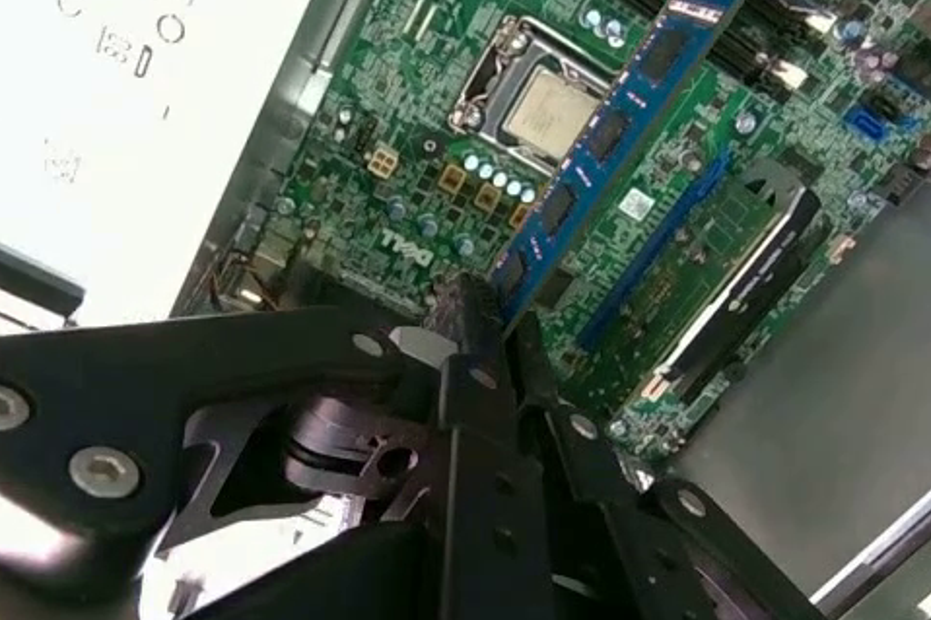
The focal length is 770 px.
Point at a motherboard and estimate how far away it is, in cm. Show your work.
Location: (479, 96)
Edges: (351, 42), (860, 236)
Size in pixels = √((860 - 351)² + (236 - 42)²) = 545 px
True size ≈ 24.5 cm
Depth = focal length · true size / size in pixels = 770 · 24.5 / 545 = 34.6 cm
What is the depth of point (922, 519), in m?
0.248
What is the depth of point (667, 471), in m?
0.416
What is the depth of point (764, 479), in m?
0.349
